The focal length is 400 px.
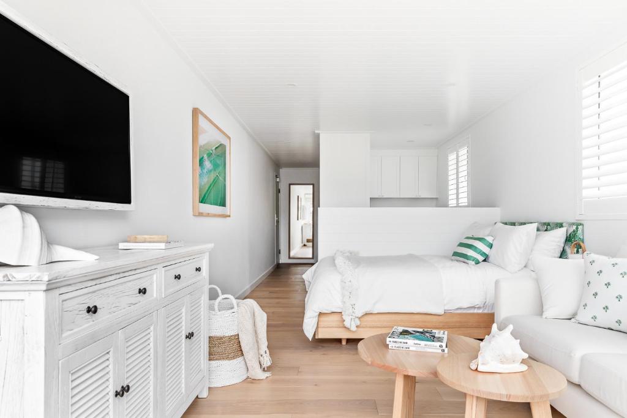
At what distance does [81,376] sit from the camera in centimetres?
119

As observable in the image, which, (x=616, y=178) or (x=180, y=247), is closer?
(x=180, y=247)

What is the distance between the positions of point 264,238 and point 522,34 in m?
5.35

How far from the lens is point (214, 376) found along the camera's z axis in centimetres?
256

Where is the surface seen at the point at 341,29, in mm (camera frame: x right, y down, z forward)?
(195, -1230, 2773)

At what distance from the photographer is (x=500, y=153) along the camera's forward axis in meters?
4.66

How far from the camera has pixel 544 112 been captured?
3.71 meters

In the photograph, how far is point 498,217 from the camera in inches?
187

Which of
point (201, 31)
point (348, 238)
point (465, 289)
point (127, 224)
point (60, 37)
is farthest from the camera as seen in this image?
point (348, 238)

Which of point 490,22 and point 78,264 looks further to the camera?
point 490,22

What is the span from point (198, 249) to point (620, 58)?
120 inches

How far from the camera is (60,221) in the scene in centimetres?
172

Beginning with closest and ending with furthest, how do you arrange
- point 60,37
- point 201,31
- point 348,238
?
point 60,37 < point 201,31 < point 348,238

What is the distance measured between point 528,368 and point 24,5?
241 centimetres

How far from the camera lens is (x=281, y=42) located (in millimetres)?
2951

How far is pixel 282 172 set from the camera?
9.80 metres

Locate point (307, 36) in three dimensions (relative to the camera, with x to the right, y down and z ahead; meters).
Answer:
(-0.04, -1.22, 2.86)

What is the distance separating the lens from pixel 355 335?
339 cm

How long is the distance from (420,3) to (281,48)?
1075 millimetres

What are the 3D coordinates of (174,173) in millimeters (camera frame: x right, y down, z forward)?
(-1024, -262, 2986)

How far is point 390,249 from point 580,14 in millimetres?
3052

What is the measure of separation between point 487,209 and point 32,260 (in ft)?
15.2

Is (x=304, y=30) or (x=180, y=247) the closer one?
(x=180, y=247)
